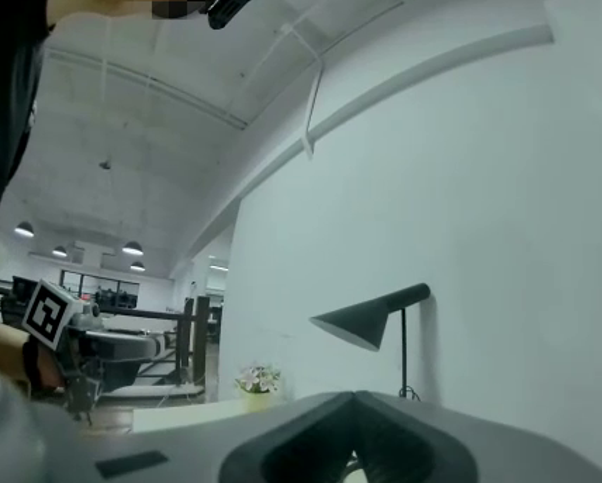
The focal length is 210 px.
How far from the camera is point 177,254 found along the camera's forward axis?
5.733 m

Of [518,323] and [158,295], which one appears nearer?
[518,323]

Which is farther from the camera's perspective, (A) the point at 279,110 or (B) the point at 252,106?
(B) the point at 252,106

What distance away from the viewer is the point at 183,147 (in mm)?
3681

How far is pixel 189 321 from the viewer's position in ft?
9.672

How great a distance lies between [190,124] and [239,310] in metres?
3.201

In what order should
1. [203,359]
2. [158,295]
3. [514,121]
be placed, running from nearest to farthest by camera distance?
[514,121] < [203,359] < [158,295]

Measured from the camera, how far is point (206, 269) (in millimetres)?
5177

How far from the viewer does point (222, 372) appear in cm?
154.0

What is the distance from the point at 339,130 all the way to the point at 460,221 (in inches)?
34.81

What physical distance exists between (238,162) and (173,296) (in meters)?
5.431

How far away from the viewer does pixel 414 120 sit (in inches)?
28.51

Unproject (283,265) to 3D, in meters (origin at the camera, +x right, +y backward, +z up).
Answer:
(-0.095, -1.146, -0.125)

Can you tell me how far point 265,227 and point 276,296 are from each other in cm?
55.4

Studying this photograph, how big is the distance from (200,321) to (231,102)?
3.051m

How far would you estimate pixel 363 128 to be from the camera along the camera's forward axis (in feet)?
3.148

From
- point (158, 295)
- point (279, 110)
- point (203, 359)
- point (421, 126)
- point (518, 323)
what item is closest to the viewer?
point (518, 323)

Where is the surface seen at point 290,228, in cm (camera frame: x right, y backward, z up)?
(-5.8, -119.5, 7.0)

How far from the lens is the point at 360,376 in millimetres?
562

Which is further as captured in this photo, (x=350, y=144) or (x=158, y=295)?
(x=158, y=295)

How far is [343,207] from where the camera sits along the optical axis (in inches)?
34.80

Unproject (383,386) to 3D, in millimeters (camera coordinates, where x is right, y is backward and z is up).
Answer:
(224, -488, -415)

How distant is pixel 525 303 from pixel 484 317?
0.100m
